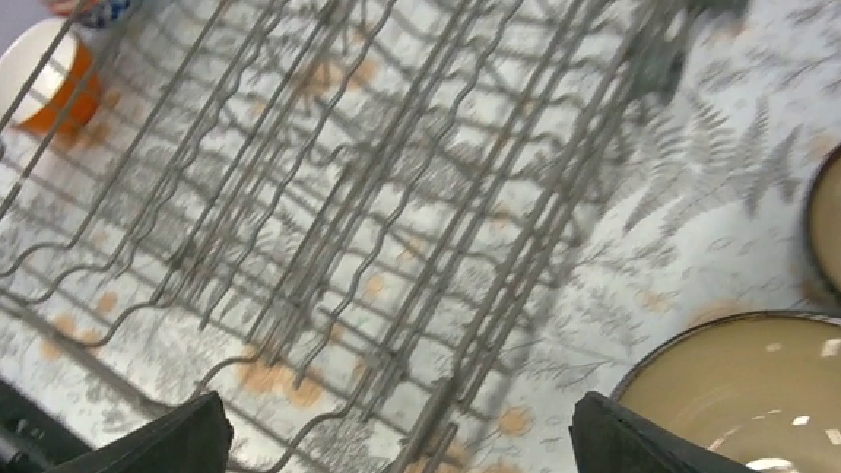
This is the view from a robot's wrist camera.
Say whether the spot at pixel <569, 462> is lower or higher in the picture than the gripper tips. lower
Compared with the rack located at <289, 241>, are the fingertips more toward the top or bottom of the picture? bottom
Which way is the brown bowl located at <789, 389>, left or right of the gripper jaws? right
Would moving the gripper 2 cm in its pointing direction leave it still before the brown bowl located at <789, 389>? yes
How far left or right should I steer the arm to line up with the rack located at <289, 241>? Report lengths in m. 0.082 m left
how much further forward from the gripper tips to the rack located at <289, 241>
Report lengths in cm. 26.6 cm
